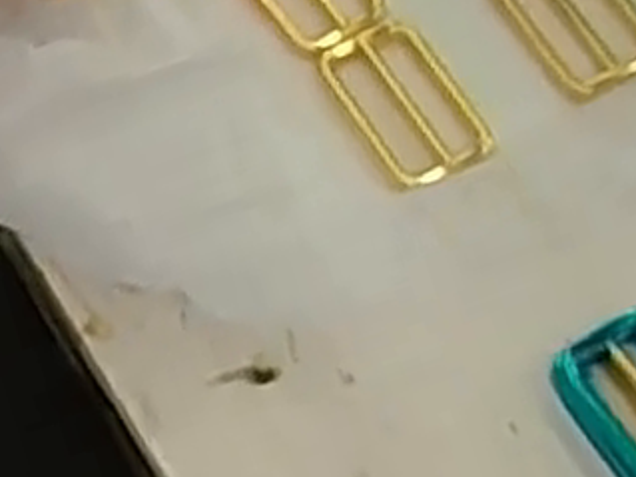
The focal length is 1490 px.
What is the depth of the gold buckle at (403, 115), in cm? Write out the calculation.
Edge pixels: (361, 30), (455, 176)
Real span ≈ 4.8 cm
Span in the image = √((455 - 361)² + (176 - 30)²) = 174 px
Depth = focal length · real span / span in the image = 1490 · 4.8 / 174 = 41.1 cm
